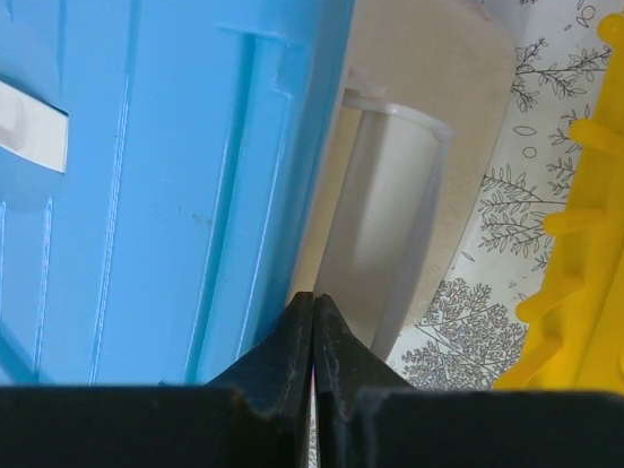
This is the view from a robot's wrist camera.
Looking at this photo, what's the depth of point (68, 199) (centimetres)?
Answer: 18 cm
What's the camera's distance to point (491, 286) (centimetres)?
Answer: 26 cm
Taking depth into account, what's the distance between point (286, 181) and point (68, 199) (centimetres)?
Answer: 10 cm
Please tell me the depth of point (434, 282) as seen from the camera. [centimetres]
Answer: 28 cm
